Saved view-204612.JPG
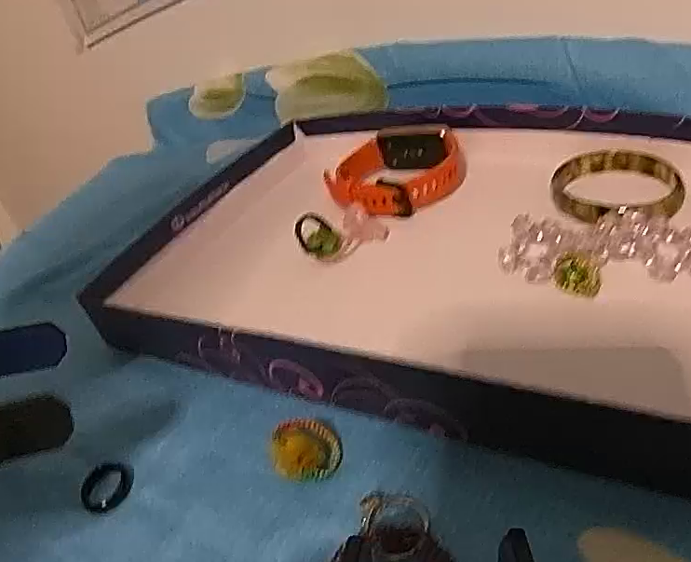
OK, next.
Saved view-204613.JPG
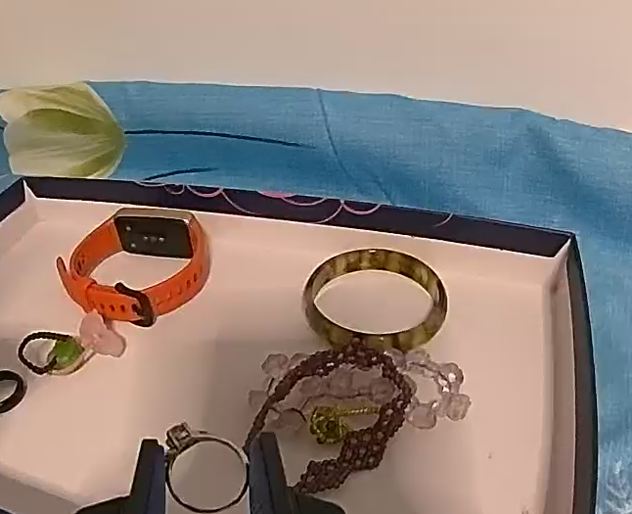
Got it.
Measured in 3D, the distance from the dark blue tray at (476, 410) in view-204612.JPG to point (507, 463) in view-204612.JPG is 2.0 cm.
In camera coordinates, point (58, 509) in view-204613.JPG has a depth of 17.9 cm.
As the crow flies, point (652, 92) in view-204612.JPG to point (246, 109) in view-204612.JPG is 35.5 cm.
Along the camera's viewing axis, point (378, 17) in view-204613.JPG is 32.4 cm out.
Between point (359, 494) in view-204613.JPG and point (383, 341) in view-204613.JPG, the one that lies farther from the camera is point (383, 341) in view-204613.JPG.
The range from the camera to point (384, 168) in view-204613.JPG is 34.2 cm.
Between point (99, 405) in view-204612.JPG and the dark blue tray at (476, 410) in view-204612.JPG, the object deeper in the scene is point (99, 405) in view-204612.JPG.
